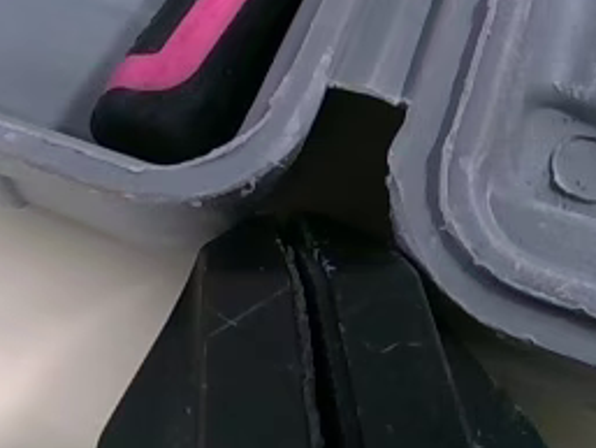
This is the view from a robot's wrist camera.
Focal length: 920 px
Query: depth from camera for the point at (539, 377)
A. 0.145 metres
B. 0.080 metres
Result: B.
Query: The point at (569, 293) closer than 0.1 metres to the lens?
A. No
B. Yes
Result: B.
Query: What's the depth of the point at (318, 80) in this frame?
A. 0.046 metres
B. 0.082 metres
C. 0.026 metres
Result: B.
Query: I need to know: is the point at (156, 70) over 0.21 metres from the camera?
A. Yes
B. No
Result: B.
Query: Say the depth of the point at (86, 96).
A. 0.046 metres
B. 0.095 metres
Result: B.
